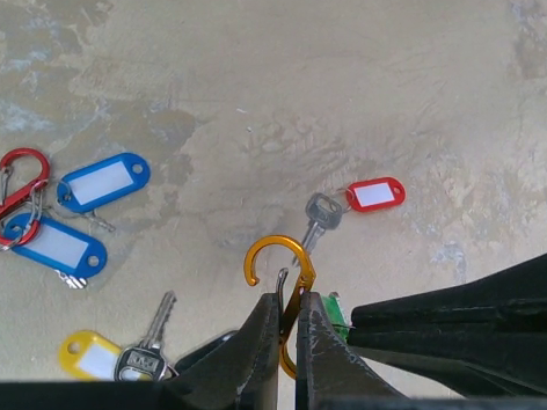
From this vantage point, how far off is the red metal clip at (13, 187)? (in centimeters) ~24.3 cm
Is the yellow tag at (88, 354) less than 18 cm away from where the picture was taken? No
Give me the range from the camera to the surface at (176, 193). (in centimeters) ~27.0 cm
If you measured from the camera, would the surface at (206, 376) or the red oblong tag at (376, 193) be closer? The surface at (206, 376)
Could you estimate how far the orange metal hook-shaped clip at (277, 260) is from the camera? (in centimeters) ~28.1 cm
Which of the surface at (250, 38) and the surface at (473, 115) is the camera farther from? The surface at (473, 115)
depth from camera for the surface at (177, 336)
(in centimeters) ~25.2 cm
